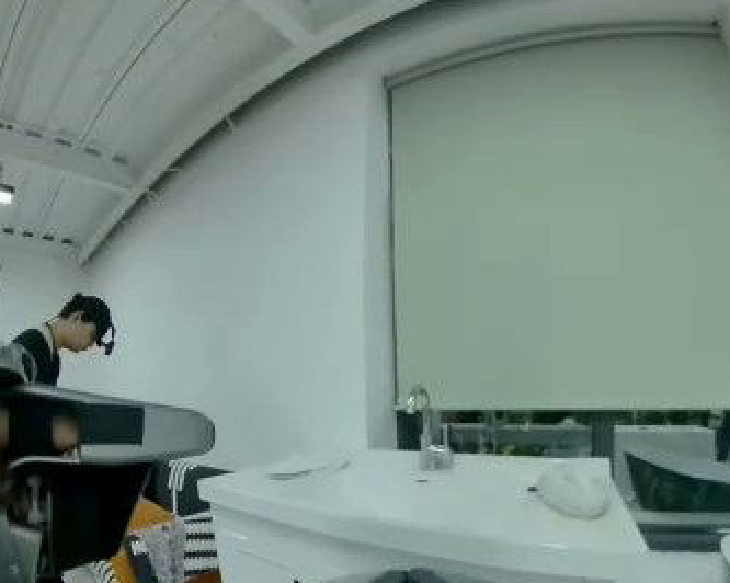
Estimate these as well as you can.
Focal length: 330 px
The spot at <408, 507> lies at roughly 59.2 cm from the camera.
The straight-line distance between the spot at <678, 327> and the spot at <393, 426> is 104.8 cm.
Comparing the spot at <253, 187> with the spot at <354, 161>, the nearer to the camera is the spot at <354, 161>.
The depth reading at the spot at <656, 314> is 80.1 cm.
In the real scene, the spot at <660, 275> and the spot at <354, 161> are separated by 116.6 cm, point to point.
